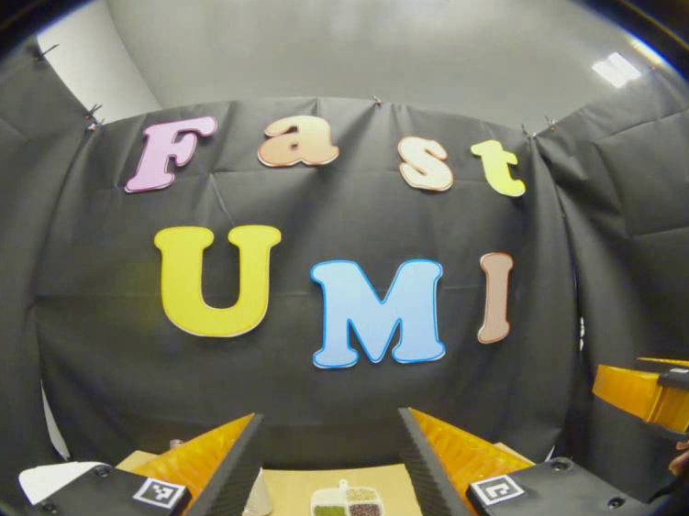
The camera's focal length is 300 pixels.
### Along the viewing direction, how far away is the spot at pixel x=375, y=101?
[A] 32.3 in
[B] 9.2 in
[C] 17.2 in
[A] 32.3 in

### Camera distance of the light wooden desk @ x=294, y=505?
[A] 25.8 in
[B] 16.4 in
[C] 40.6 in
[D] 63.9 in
[B] 16.4 in

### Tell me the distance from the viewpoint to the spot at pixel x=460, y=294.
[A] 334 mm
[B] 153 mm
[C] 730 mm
[C] 730 mm

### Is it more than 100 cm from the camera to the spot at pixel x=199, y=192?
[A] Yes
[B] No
[B] No

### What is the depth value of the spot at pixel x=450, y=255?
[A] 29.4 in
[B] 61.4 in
[A] 29.4 in

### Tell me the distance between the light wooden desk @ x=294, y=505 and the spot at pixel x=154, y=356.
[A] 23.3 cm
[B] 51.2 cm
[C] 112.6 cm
[B] 51.2 cm

